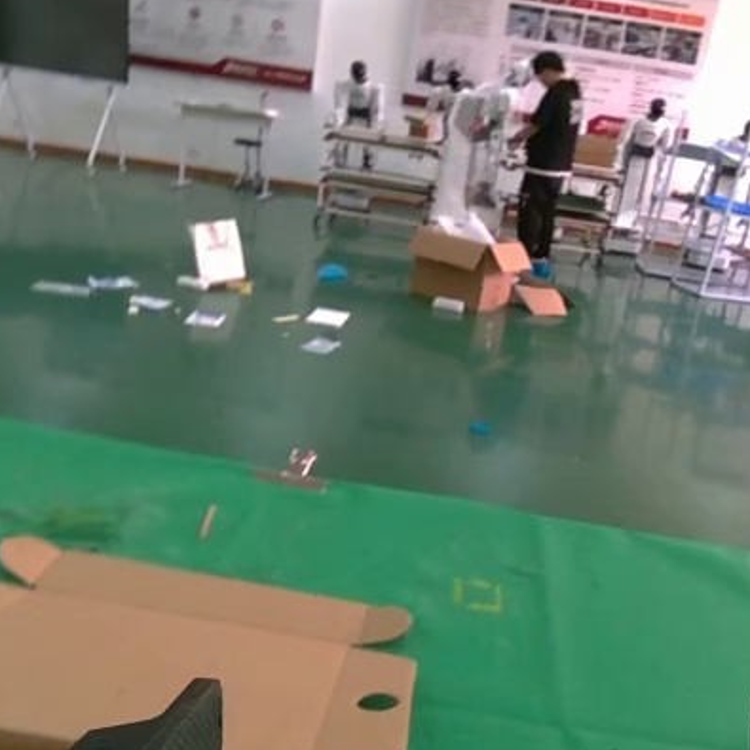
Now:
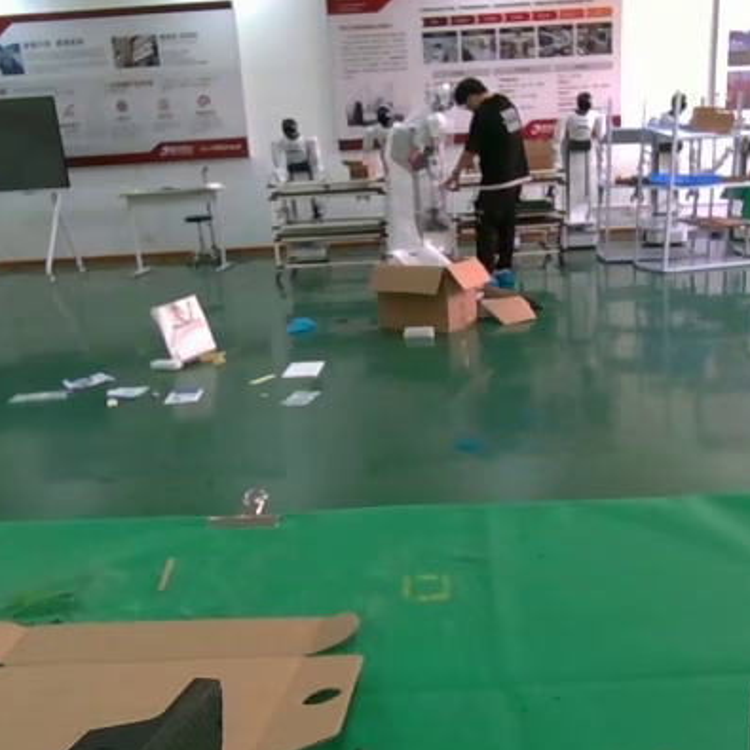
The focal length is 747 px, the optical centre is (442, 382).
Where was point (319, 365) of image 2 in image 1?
[345, 316]
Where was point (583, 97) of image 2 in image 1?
[658, 103]
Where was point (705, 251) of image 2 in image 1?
[744, 283]
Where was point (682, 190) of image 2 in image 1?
[735, 218]
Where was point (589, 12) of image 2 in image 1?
[682, 18]
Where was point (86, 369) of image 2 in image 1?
[111, 270]
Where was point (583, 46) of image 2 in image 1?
[668, 51]
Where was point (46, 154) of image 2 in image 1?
[110, 46]
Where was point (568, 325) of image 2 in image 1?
[591, 327]
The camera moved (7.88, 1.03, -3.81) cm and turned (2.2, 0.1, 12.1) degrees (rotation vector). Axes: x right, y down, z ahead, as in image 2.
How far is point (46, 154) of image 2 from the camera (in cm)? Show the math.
Match in image 1: (110, 46)
Lens distortion: small
Without the rotation = (110, 46) rotated by (-2.2, -0.1, -12.1) degrees = (54, 155)
Disparity in x = 54 - 46 = 8 px, too small to triangulate
Estimated depth ≈ 699.5 cm
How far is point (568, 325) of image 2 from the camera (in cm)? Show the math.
Match in image 1: (591, 327)
Lens distortion: small
Without the rotation = (591, 327) rotated by (-2.2, -0.1, -12.1) degrees = (577, 326)
Disparity in x = 577 - 568 = 9 px, too small to triangulate
Estimated depth ≈ 490.2 cm
